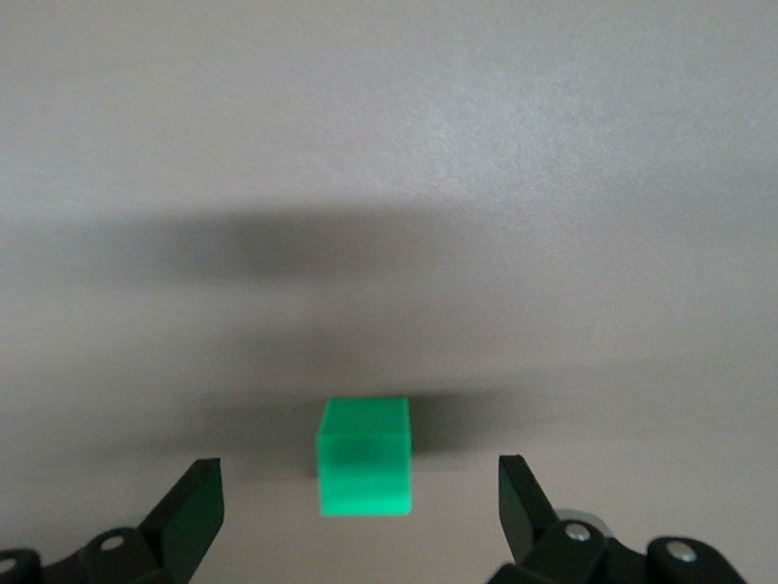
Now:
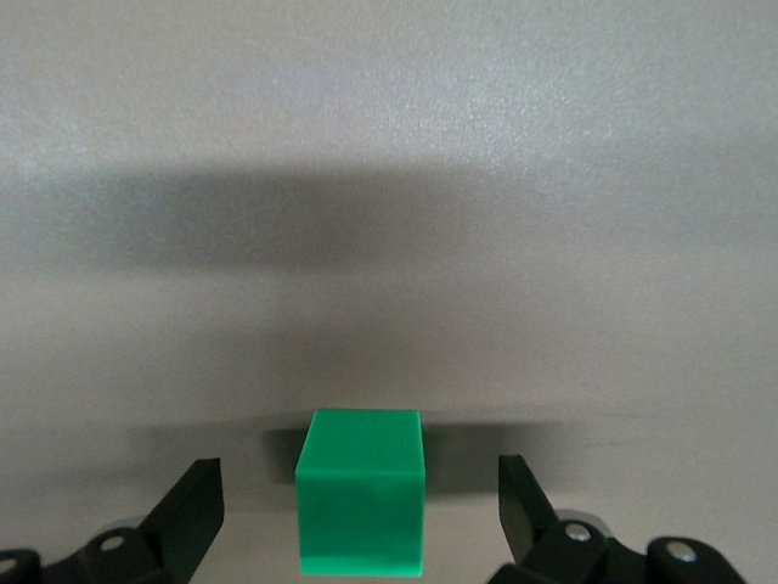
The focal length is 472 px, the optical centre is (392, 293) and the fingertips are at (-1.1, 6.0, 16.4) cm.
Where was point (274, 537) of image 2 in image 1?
[298, 491]
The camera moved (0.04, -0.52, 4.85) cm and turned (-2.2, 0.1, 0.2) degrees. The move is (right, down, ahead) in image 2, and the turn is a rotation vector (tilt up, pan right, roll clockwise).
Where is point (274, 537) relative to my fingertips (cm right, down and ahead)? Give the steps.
Match in image 1: (298, 491)
Lens distortion: small
Corrected for the turn = (298, 491) rotated by (2.2, -0.1, -0.2) degrees = (299, 470)
Shift in y = 470 - 537 = -67 px
Pixels from centre = 470 - 293 = 177 px
Depth = (focal length * move down - pixels from centre * move ahead) / shift = (472 * (-0.52) - 177 * 4.85) / (-67) = (-245.44 - 858.45) / (-67) = -1103.89 / (-67) = 16.5 cm
Right of the camera = (x - centre x) * depth / focal length = (274 - 392) * 16.5 / 472 = -4.1 cm
Down from the camera = (y - centre y) * depth / focal length = (537 - 293) * 16.5 / 472 = 8.5 cm
From the fingertips = (right, down, depth) - fingertips = (-4.1, 8.5, 16.5) - (-1.1, 6.0, 16.4) = (-3.0, 2.5, 0.1) cm
Would closing now pinch that exact spot? no
